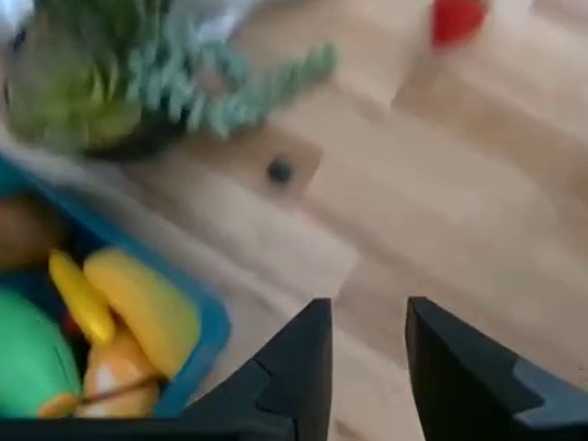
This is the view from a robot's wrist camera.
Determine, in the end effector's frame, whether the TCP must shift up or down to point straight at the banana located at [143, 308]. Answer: down
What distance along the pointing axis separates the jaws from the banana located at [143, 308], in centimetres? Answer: 13.0 cm
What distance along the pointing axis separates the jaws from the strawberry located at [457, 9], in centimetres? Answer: 20.3 cm
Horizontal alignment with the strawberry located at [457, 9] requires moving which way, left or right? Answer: right
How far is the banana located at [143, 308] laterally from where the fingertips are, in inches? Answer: left by 4.4 in
